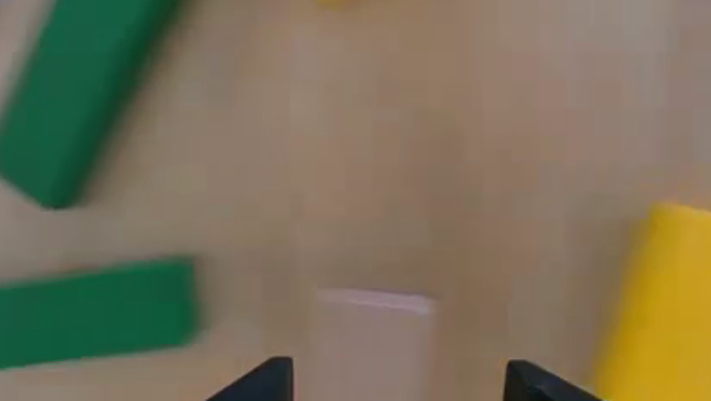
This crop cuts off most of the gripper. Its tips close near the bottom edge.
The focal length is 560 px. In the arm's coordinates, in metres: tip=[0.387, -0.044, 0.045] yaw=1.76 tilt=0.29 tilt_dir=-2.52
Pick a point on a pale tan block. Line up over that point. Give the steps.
Pale tan block: pixel (366, 377)
Spot straight below the gripper: (411, 326)
Error right in the picture ~ -0.015 m
Error up in the picture ~ -0.018 m
Picture right, in the arm's axes = (cos(yaw), sin(yaw)) = (cos(1.76), sin(1.76)) = (-0.188, 0.982)
Picture up, in the arm's axes = (-sin(yaw), cos(yaw)) = (-0.982, -0.188)
Move = error right * picture right + error up * picture up = -0.015 * (-0.188, 0.982) + (-0.018) * (-0.982, -0.188) = (0.020, -0.011) m
Goal = tip + move = (0.387, -0.044) + (0.020, -0.011) = (0.407, -0.055) m
Distance to move = sqrt(0.020**2 + (-0.011)**2) = 0.023 m
Lined up before moving (within 0.02 m)? 0.023 >= 0.02, so no
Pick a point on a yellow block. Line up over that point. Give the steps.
Yellow block: pixel (692, 323)
Spot straight below the gripper: (411, 326)
Error right in the picture ~ 0.075 m
Error up in the picture ~ 0.005 m
Picture right, in the arm's axes = (cos(yaw), sin(yaw)) = (cos(1.76), sin(1.76)) = (-0.188, 0.982)
Picture up, in the arm's axes = (-sin(yaw), cos(yaw)) = (-0.982, -0.188)
Move = error right * picture right + error up * picture up = 0.075 * (-0.188, 0.982) + 0.005 * (-0.982, -0.188) = (-0.019, 0.073) m
Goal = tip + move = (0.387, -0.044) + (-0.019, 0.073) = (0.368, 0.029) m
Distance to move = sqrt((-0.019)**2 + 0.073**2) = 0.075 m
Lined up before moving (within 0.02 m)? 0.075 >= 0.02, so no
